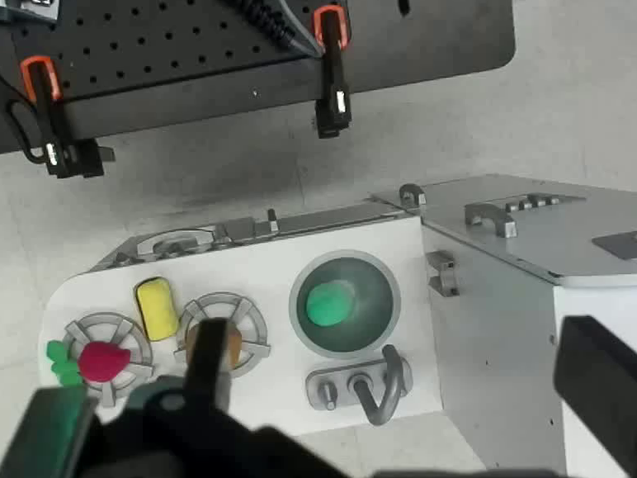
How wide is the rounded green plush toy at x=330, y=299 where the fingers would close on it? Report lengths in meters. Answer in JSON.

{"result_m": 0.071}

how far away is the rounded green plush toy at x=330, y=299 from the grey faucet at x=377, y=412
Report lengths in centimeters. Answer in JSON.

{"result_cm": 17.9}

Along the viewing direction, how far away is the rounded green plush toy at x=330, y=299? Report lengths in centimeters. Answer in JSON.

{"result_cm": 88.3}

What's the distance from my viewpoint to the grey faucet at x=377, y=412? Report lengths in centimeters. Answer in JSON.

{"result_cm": 79.6}

